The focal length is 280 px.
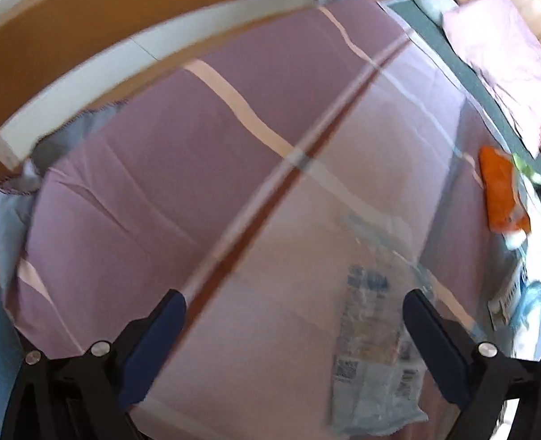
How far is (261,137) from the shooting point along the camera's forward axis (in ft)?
0.65

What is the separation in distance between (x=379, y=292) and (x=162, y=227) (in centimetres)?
16.5

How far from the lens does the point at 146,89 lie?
0.16 metres

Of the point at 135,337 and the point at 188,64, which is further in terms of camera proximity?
the point at 188,64

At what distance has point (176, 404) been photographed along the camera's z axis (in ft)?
0.43

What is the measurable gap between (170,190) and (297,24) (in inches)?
8.88

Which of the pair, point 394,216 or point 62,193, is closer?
point 62,193

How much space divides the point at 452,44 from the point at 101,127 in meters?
0.77

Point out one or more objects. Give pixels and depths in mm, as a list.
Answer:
- purple bedspread (197, 179): 172 mm

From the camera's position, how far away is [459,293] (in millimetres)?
235

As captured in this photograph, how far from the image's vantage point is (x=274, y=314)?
0.17 meters

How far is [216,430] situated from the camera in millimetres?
133

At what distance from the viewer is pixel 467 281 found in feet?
0.80

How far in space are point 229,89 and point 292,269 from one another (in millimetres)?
141

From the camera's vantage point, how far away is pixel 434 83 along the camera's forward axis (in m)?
0.35

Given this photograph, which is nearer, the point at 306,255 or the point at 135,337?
the point at 135,337

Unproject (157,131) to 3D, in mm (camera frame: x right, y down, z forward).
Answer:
(-74, -57, 161)

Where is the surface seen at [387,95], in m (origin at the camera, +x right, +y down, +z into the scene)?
(0.136, -0.148, 0.280)
